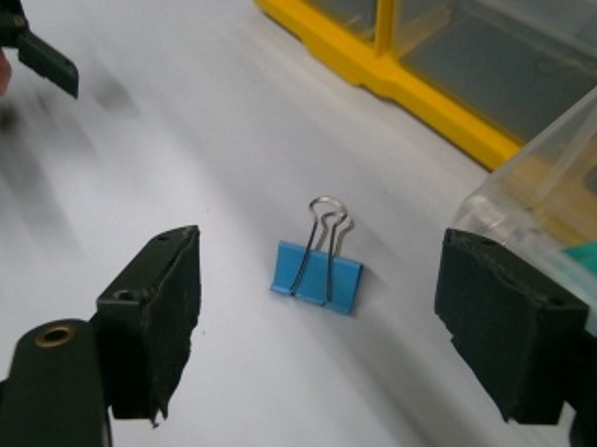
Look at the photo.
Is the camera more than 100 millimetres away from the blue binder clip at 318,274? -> Yes
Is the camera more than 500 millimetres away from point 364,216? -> No
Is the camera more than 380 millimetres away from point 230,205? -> No
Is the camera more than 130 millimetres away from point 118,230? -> Yes
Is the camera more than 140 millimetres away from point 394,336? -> Yes
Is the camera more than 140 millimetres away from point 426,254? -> Yes
